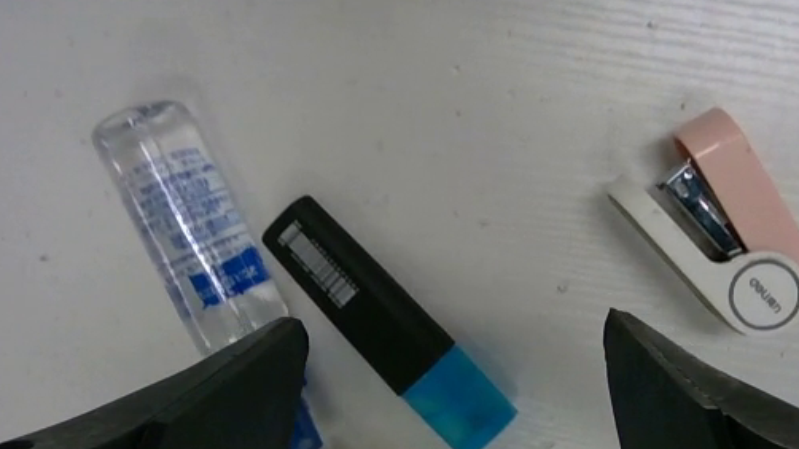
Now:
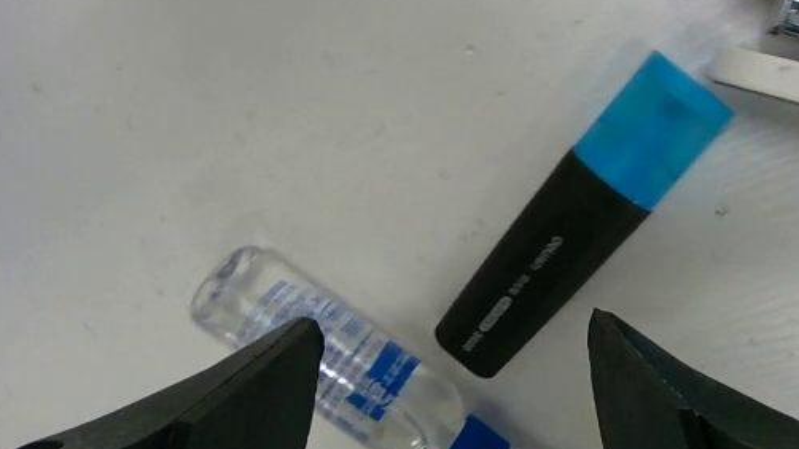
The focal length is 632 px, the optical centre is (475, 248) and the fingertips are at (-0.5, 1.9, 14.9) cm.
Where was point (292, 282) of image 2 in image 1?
[202, 154]
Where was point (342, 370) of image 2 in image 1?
[204, 250]
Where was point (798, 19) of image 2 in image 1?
[679, 187]
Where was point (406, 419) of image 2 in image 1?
[236, 317]
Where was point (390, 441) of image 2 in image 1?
[207, 328]
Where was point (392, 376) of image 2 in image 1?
[243, 277]
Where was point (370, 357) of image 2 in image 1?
[230, 253]
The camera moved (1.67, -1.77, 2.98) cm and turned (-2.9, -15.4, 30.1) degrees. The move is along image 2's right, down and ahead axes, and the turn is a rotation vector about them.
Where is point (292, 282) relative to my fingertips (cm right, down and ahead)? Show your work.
In image 1: (202, 154)
Lens distortion: small
Without the rotation = (202, 154) rotated by (2.9, 15.4, -30.1) degrees = (362, 228)
Parallax in x = 362 - 292 = 70 px
Pixels from centre = 362 - 475 = -113 px
Depth = (focal length × move right - pixels from centre × move ahead) / parallax = (632 × 1.67 - (-113) × 2.98) / 70 = (1055.44 - (-336.74)) / 70 = 1392.18 / 70 = 19.9 cm
Right of the camera = (x - centre x) × depth / focal length = (292 - 475) × 19.9 / 632 = -5.8 cm
Down from the camera = (y - centre y) × depth / focal length = (282 - 248) × 19.9 / 632 = 1.1 cm
Offset = (right, down, depth) - fingertips = (-5.8, 1.1, 19.9) - (-0.5, 1.9, 14.9) = (-5.3, -0.8, 5.0) cm
Between the fingers? no
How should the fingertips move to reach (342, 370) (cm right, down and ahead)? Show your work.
In image 1: (204, 250)
Lens distortion: small
Without the rotation = (204, 250) rotated by (2.9, 15.4, -30.1) degrees = (408, 304)
Parallax in x = 408 - 342 = 66 px
Pixels from centre = 408 - 475 = -67 px
Depth = (focal length × move right - pixels from centre × move ahead) / parallax = (632 × 1.67 - (-67) × 2.98) / 66 = (1055.44 - (-199.66)) / 66 = 1255.1 / 66 = 19.0 cm
Right of the camera = (x - centre x) × depth / focal length = (342 - 475) × 19.0 / 632 = -4.0 cm
Down from the camera = (y - centre y) × depth / focal length = (370 - 248) × 19.0 / 632 = 3.7 cm
Offset = (right, down, depth) - fingertips = (-4.0, 3.7, 19.0) - (-0.5, 1.9, 14.9) = (-3.5, 1.8, 4.1) cm
Between the fingers? no
